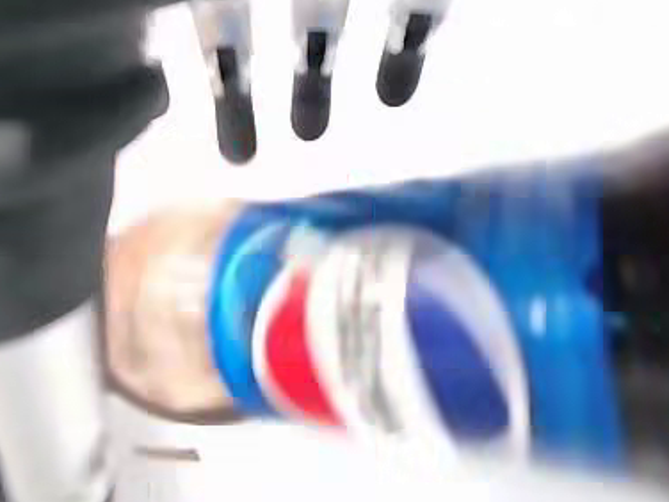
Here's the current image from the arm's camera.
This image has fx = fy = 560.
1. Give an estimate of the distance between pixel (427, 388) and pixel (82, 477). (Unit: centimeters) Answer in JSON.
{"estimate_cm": 5.6}
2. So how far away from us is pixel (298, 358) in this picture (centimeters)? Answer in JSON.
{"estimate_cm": 9.7}
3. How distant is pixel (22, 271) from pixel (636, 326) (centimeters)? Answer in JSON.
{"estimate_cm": 8.4}
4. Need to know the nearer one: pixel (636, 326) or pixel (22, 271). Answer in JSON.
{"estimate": "pixel (22, 271)"}
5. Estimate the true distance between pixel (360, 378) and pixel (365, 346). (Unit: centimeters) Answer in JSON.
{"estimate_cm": 0.6}
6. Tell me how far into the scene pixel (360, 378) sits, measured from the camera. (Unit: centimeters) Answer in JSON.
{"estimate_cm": 9.3}
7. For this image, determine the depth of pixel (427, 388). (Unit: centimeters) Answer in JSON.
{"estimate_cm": 9.1}
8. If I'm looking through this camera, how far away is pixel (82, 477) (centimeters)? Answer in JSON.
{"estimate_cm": 8.5}
